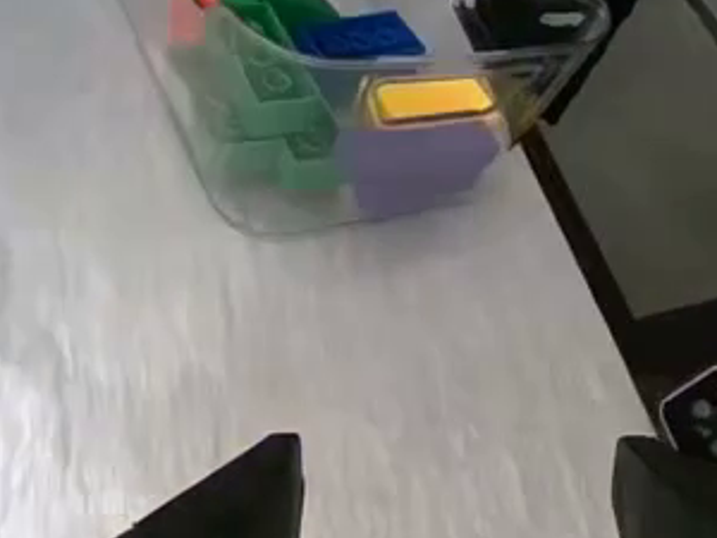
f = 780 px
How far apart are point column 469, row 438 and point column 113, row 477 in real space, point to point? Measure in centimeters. Straight line: 14.3 centimeters.
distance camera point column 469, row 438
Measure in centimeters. About 31.9 centimeters from the camera.
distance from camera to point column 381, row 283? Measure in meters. Maybe 0.356 meters.
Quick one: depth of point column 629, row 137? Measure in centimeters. Its depth is about 193.4 centimeters.
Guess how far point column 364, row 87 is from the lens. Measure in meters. Maybe 0.295 meters.
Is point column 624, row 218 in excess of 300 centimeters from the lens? No.
